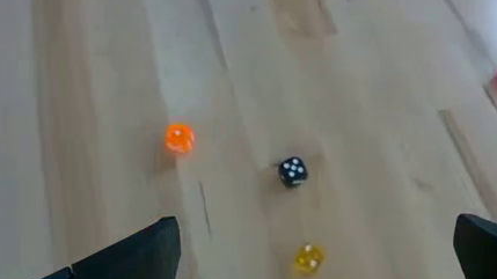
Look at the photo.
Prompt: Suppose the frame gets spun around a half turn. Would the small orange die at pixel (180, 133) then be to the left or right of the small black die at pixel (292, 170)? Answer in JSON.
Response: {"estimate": "right"}

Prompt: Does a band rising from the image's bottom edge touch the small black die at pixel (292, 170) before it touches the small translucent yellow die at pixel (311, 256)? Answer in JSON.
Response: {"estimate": "no"}

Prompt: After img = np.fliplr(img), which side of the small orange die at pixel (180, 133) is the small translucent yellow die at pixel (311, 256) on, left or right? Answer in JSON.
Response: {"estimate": "left"}

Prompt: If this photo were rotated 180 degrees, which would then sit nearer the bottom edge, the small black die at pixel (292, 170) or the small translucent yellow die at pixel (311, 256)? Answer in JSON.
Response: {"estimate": "the small black die"}

